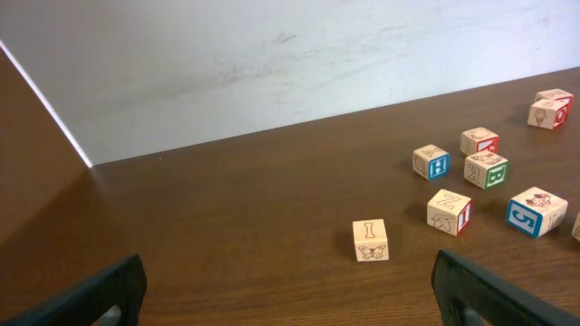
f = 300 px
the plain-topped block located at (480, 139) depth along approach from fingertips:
274 millimetres
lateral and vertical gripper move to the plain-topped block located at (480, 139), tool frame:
right 241 millimetres, down 63 millimetres
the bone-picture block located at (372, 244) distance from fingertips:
199 millimetres
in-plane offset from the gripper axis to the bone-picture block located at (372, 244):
right 76 millimetres, down 116 millimetres
